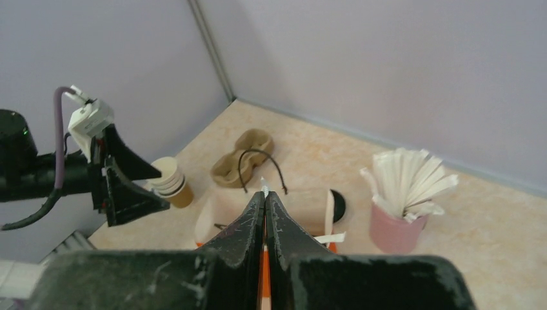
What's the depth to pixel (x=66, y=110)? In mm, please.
From the lens, pixel (x=66, y=110) is about 737 mm away.
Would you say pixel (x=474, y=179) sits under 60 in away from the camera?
Yes
